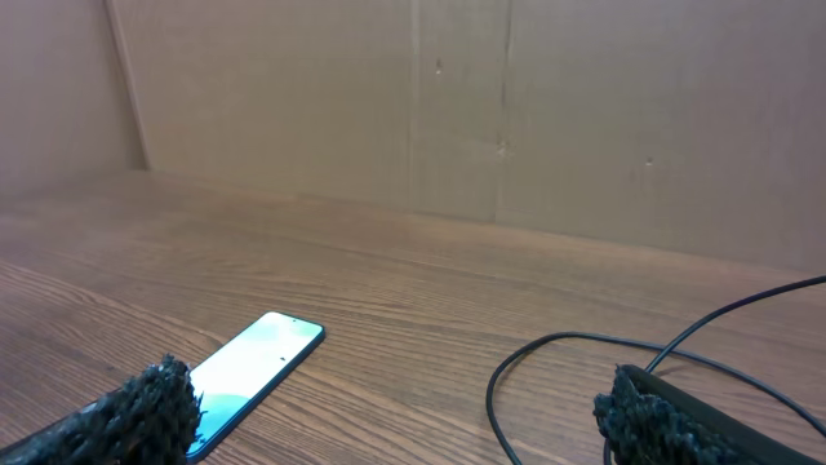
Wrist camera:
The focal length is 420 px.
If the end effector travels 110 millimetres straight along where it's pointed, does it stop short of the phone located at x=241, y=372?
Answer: Yes.
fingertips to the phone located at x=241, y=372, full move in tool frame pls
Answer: 5.7 inches left; 7.4 inches down; 7.9 inches forward.
